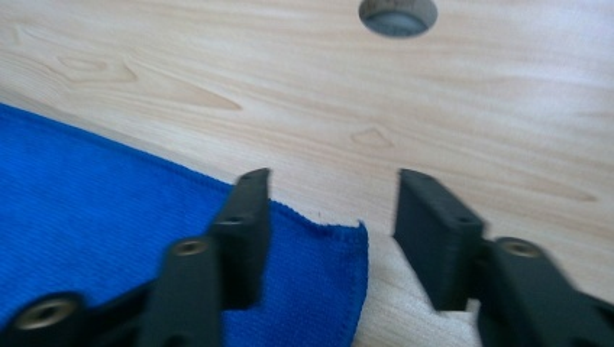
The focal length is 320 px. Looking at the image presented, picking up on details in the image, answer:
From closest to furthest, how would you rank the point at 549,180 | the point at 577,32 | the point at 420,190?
the point at 420,190 < the point at 549,180 < the point at 577,32

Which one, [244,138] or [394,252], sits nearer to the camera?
[394,252]

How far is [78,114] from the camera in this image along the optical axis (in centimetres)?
18.1

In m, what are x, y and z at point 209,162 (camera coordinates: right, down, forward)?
(-0.050, -0.005, 0.162)

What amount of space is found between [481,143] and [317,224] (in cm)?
9.2

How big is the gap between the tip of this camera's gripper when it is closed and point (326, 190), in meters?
0.04

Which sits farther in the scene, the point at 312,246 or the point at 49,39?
the point at 49,39

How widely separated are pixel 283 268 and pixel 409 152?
8.3 centimetres

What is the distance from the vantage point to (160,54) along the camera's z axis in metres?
0.20

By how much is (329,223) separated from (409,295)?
0.04m

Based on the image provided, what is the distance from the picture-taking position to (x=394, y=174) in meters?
0.15

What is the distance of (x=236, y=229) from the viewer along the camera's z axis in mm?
71

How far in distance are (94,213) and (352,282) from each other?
12.6cm

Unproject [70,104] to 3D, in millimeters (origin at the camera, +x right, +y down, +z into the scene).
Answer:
(-140, -41, 185)

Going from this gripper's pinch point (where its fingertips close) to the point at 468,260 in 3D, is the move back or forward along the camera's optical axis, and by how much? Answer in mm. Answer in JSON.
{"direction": "back", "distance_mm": 42}

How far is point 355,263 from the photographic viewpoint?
0.13 meters

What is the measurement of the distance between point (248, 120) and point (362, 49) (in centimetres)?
8.2

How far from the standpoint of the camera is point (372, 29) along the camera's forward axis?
19.7 cm

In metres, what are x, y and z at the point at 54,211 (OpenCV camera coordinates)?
(-0.123, 0.019, 0.152)

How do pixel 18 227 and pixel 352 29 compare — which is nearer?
pixel 18 227

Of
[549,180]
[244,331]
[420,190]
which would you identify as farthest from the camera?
[549,180]

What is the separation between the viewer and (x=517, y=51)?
0.596 ft

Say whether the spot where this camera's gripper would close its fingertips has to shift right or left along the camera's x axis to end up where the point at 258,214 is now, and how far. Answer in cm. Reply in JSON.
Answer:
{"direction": "left", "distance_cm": 2.1}

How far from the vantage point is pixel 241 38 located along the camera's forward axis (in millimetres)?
201

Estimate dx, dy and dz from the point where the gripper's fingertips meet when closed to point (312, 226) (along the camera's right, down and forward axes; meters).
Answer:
(-0.006, 0.017, 0.029)

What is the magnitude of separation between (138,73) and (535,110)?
22.7cm

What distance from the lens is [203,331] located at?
1.85 inches
